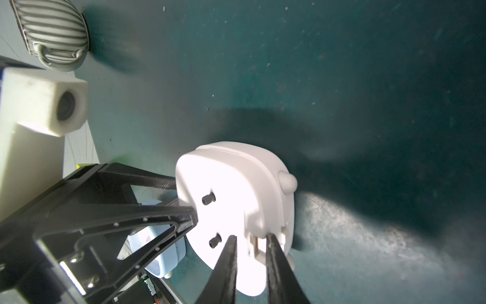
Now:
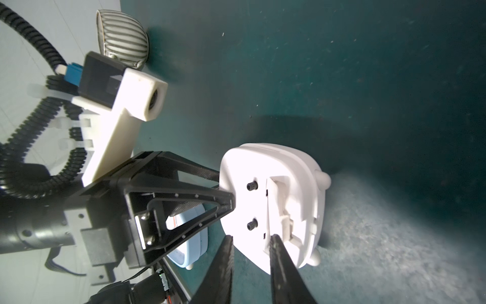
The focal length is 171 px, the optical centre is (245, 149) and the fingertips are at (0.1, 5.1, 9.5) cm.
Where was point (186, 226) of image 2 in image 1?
[140, 254]
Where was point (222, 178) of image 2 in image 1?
[179, 189]
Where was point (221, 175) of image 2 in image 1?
[178, 185]
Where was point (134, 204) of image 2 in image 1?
[53, 249]
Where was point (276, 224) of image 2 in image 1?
[240, 239]
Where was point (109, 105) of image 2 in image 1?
out of view
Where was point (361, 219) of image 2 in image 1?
[334, 218]
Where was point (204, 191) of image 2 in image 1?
[155, 212]
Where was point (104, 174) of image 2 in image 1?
[16, 211]
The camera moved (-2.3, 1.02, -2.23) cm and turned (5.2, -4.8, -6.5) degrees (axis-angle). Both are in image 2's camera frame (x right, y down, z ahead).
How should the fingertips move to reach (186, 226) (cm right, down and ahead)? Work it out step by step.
Same point in image 1: (140, 254)
Lens distortion: small
Without the rotation = (140, 254) rotated by (-5.2, 4.8, 6.5) degrees = (142, 258)
Parallax in x = 142 − 186 = -44 px
Pixels from centre = 142 − 245 = -103 px
Depth = (focal length × move right − pixels from centre × move ahead) ÷ parallax = (171 × (-2.3) − (-103) × (-2.23)) ÷ (-44) = (-393.3 − 229.69) ÷ (-44) = -622.99 ÷ (-44) = 14.2 cm
Right of the camera ≈ -4.9 cm
Down from the camera ≈ 6.0 cm
Offset = (right, down, depth) − fingertips = (-4.9, 6.0, 14.2) − (0.1, 5.1, 9.5) = (-5.0, 0.9, 4.7) cm
Would closing now pinch that exact spot? no
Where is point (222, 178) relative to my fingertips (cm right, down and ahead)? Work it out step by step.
Same point in image 1: (179, 189)
Lens distortion: small
Without the rotation = (179, 189) rotated by (-5.2, 4.8, 6.5) degrees = (189, 197)
Parallax in x = 189 − 222 = -33 px
Pixels from centre = 189 − 245 = -56 px
Depth = (focal length × move right − pixels from centre × move ahead) ÷ parallax = (171 × (-2.3) − (-56) × (-2.23)) ÷ (-33) = (-393.3 − 124.88) ÷ (-33) = -518.18 ÷ (-33) = 15.7 cm
Right of the camera ≈ -2.2 cm
Down from the camera ≈ 2.4 cm
Offset = (right, down, depth) − fingertips = (-2.2, 2.4, 15.7) − (0.1, 5.1, 9.5) = (-2.3, -2.7, 6.2) cm
Would closing now pinch that exact spot? no
